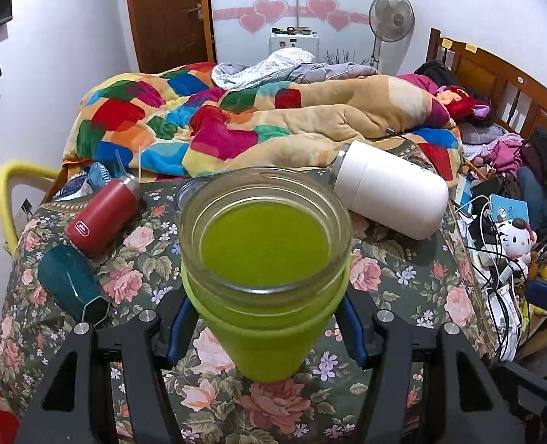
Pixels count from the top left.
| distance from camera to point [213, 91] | 28.4 inches |
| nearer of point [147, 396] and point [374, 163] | point [147, 396] |
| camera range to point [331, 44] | 64.4 inches |
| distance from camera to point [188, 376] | 7.4 inches |
